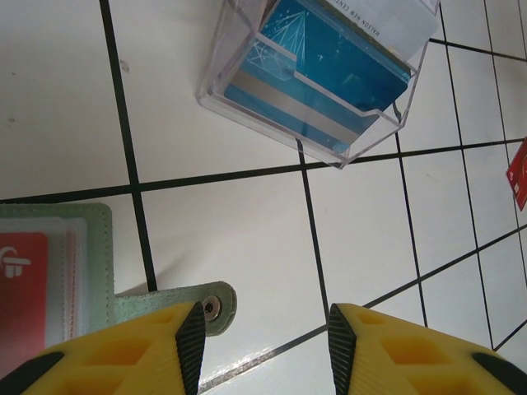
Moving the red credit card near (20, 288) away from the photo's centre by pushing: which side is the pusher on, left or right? Right.
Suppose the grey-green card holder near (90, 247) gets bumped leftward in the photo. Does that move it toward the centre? No.
